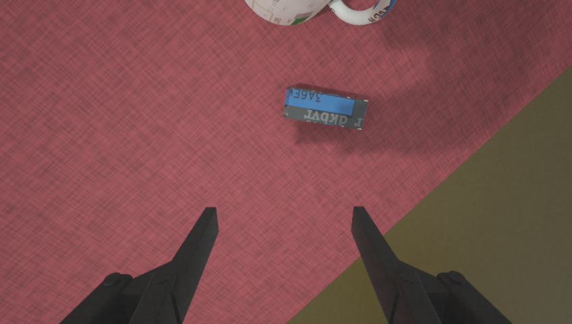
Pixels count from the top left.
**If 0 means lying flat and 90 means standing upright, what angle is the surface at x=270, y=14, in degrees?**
roughly 89°

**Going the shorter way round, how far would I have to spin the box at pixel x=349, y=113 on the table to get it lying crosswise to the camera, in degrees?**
roughly 9°

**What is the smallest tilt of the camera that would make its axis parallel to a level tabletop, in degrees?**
roughly 72°

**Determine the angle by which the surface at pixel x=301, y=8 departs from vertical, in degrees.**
roughly 1°

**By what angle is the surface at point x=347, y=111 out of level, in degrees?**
roughly 0°

